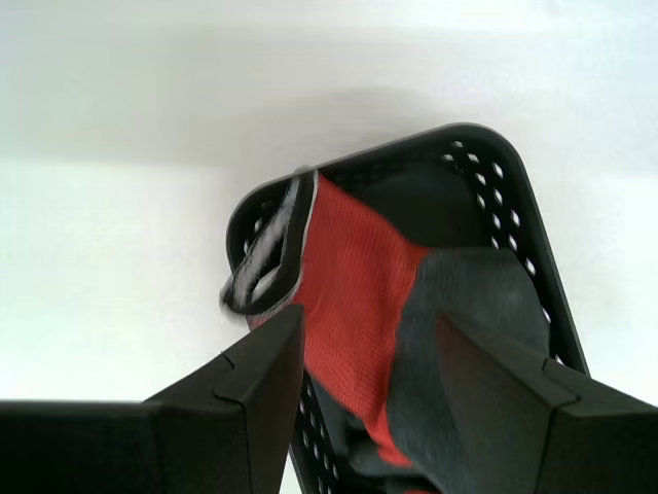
**Question:** What's the length of the vector from the point at (322, 139) to the point at (53, 329) in inches? Leave out the unit.
**Answer:** 7.8

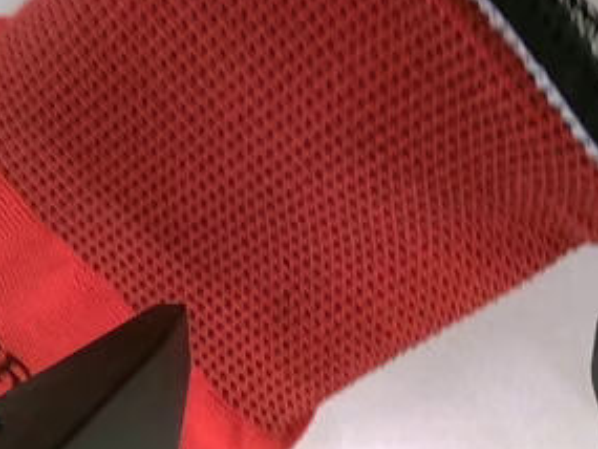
**Question:** What's the length of the vector from the point at (131, 368) to the point at (131, 330) in inches? Leave out the unit.
**Answer:** 0.5

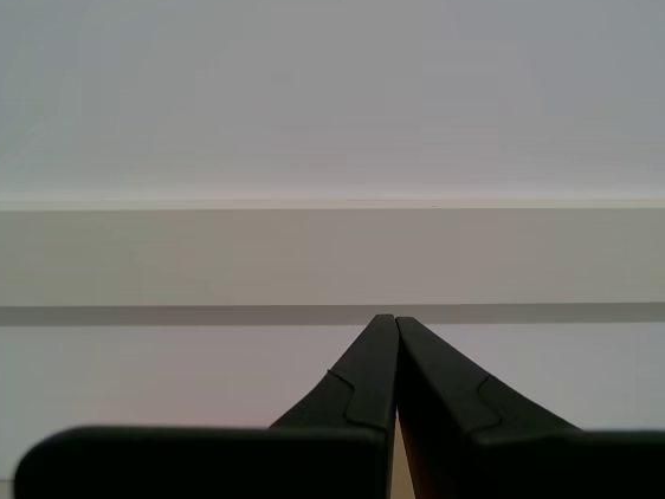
**Question:** What's the length of the vector from the point at (472, 19) to the point at (344, 46) in inches? Leave out the unit.
**Answer:** 3.7

